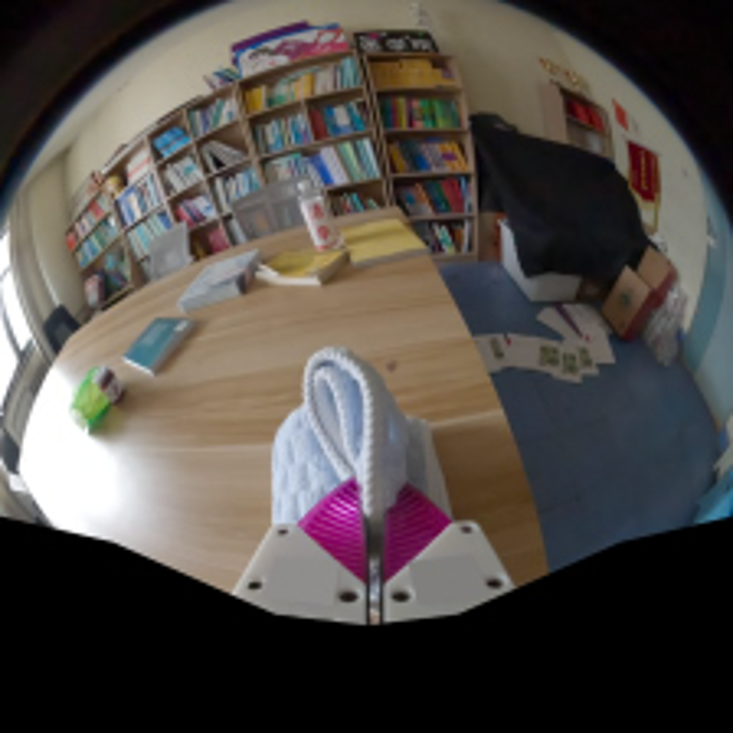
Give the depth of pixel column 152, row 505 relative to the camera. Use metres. About 0.296 m.
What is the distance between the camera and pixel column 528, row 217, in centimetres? About 126.7 cm.
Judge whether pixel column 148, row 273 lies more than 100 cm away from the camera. Yes.
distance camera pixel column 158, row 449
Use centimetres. About 37.1 cm.
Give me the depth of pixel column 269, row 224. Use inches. About 52.6 in.
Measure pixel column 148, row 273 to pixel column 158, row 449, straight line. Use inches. About 96.1 in.
